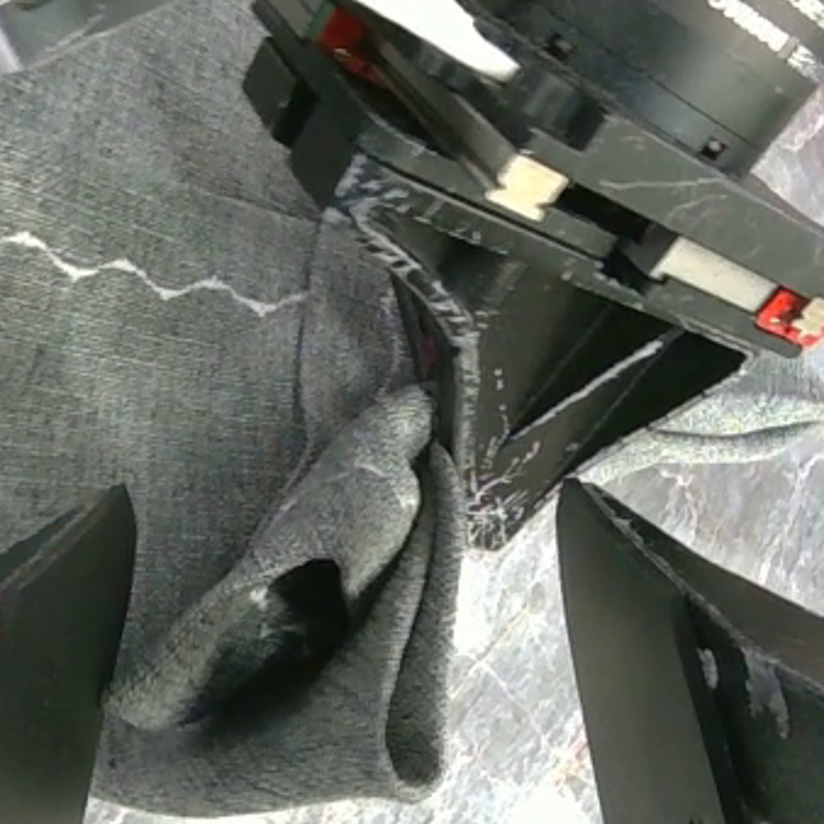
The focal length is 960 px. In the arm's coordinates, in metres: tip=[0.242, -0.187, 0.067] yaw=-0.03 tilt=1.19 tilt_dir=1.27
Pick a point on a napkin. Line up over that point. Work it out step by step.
Napkin: at (293, 632)
Where the gripper would land: (189, 536)
Offset right in the picture ≈ 0.012 m
Offset up in the picture ≈ -0.020 m
Picture right, in the arm's axes = (cos(yaw), sin(yaw)) = (cos(-0.03), sin(-0.03)) = (1.000, -0.030)
Picture up, in the arm's axes = (-sin(yaw), cos(yaw)) = (0.030, 1.000)
Move = offset right × picture right + offset up × picture up = 0.012 × (1.000, -0.030) + (-0.020) × (0.030, 1.000) = (0.011, -0.020) m
Goal = tip + move = (0.242, -0.187) + (0.011, -0.020) = (0.253, -0.207) m
Distance to move = √(0.011² + (-0.020)²) = 0.023 m
Already lined up (within 0.02 m)? 0.023 ≥ 0.02, so no
